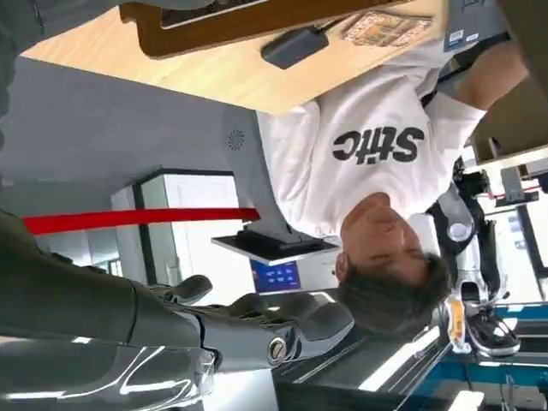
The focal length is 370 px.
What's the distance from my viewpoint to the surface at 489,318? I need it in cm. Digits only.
190.2
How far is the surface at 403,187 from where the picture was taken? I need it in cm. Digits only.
84.3
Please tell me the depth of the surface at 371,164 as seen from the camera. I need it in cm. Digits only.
82.0
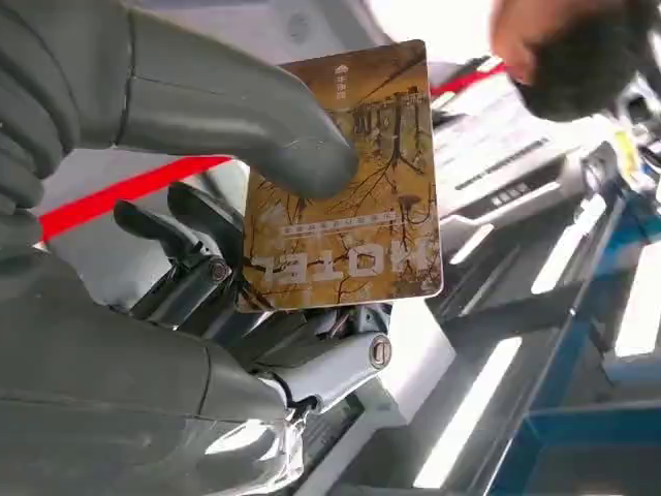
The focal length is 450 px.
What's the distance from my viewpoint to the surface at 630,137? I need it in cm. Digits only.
178.2
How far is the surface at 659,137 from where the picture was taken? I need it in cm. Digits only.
177.7
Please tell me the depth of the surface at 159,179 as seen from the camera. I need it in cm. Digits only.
106.4
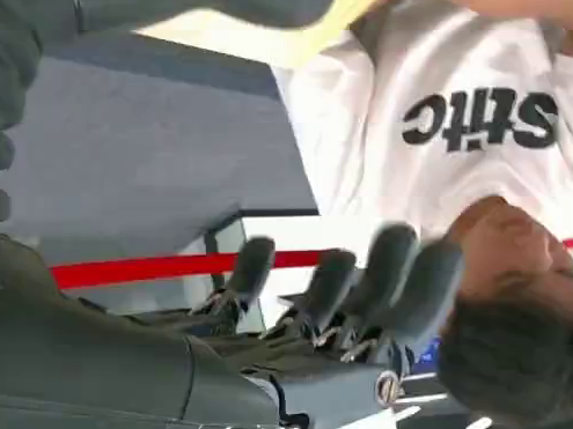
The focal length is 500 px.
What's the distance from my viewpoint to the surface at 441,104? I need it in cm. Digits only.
62.1
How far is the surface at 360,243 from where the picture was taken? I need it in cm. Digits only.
65.6
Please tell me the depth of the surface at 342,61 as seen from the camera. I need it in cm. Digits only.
58.9
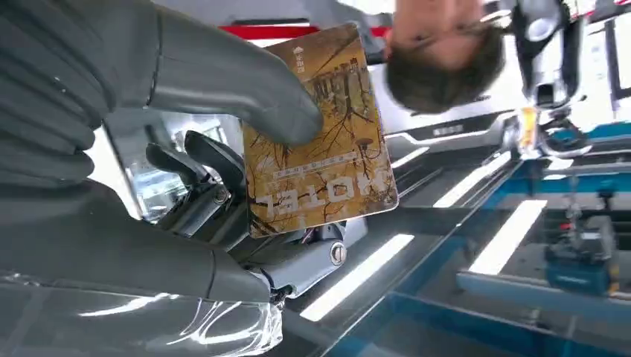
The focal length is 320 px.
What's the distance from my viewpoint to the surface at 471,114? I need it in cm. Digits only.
699.6
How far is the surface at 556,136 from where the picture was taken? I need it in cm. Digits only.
163.0
